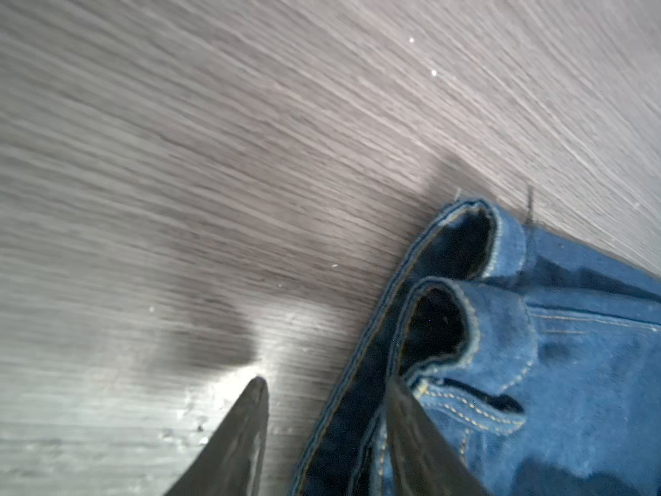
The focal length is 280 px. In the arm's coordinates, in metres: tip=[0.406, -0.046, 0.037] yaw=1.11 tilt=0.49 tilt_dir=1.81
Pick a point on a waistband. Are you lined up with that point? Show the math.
Waistband: at (496, 326)
Going straight down, the gripper lands at: (300, 364)
Gap right in the picture: about 0.065 m
Gap up in the picture: about 0.019 m
Picture right, in the arm's axes = (cos(yaw), sin(yaw)) = (cos(1.11), sin(1.11)) = (0.445, 0.896)
Picture up, in the arm's axes = (-sin(yaw), cos(yaw)) = (-0.896, 0.445)
Move = gap right * picture right + gap up * picture up = 0.065 * (0.445, 0.896) + 0.019 * (-0.896, 0.445) = (0.012, 0.067) m
Target = tip + move = (0.406, -0.046) + (0.012, 0.067) = (0.418, 0.021) m
Length of the move = sqrt(0.012^2 + 0.067^2) = 0.068 m
Lined up (within 0.02 m)? 0.068 >= 0.02, so no
